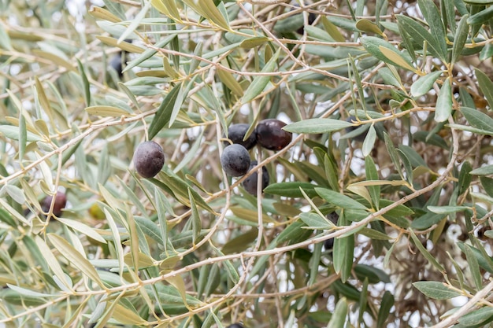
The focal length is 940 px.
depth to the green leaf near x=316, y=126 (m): 0.54
